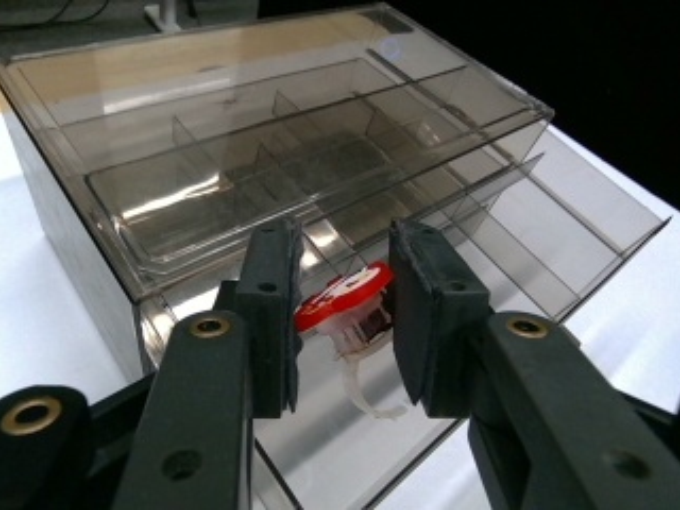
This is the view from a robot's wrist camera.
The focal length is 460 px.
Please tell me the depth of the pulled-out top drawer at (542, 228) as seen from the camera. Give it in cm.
25.9 cm.
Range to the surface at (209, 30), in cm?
21.9 cm.
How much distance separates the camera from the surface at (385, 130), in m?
0.218 m.
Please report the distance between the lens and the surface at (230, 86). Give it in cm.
24.6 cm.
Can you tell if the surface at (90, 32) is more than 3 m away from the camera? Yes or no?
No.
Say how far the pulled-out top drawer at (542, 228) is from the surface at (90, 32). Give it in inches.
70.2 in.
